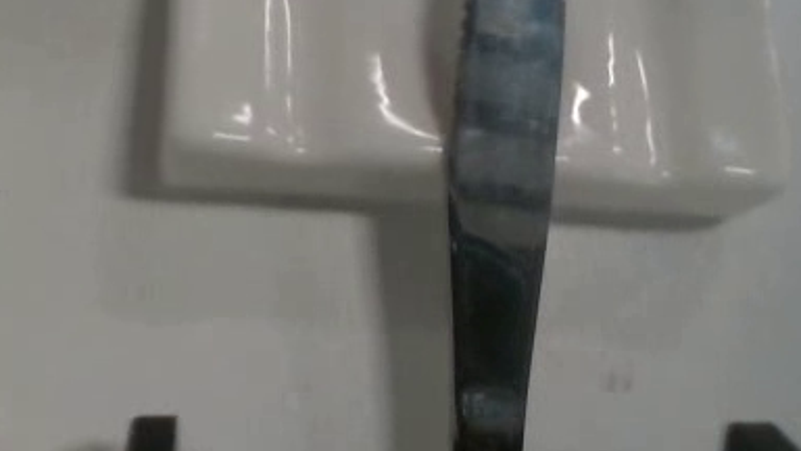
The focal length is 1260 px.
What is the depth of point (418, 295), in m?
0.219
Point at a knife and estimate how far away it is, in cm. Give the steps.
Location: (512, 57)
Edge pixels: (449, 196), (549, 204)
Size in the image = sqrt((549 - 449)**2 + (204 - 196)**2) = 100 px
True size ~ 1.6 cm
Depth = focal length * true size / size in the image = 1260 * 1.6 / 100 = 20.2 cm
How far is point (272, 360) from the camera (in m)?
0.214
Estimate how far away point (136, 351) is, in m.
0.212
